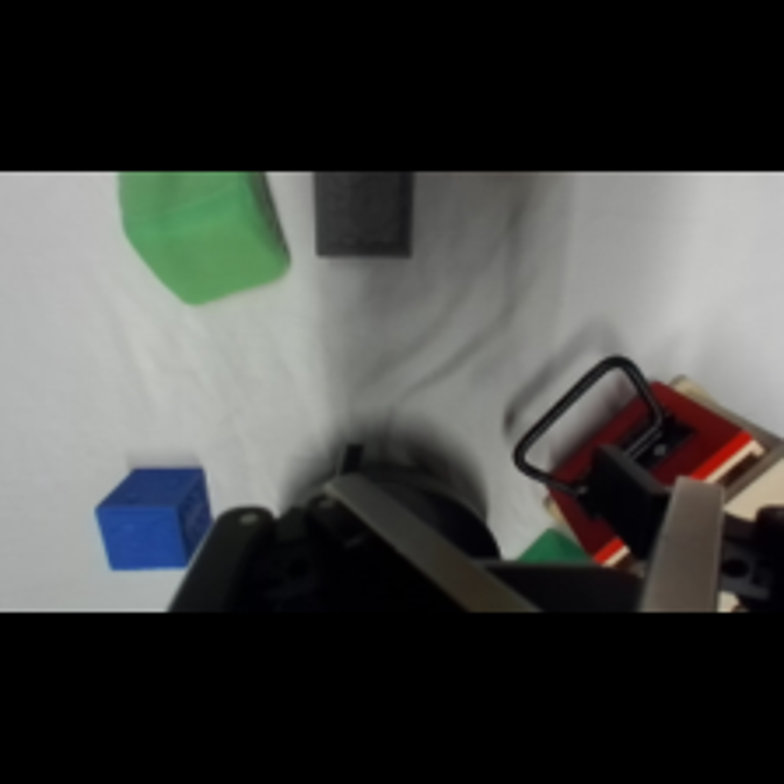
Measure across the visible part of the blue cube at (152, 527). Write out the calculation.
Actual size ≈ 7.5 cm
Endpoints: (149, 469), (155, 567)
Size in pixels = √((155 - 149)² + (567 - 469)²) = 98 px
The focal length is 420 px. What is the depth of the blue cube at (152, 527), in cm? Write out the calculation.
Depth = focal length · actual size / size in pixels = 420 · 7.5 / 98 = 32.1 cm
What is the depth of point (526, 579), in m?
0.084
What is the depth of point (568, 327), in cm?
31.5
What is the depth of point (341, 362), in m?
0.319
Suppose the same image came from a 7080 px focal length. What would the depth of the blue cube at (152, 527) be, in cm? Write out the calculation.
Depth = focal length · actual size / size in pixels = 7080 · 7.5 / 98 = 541.8 cm
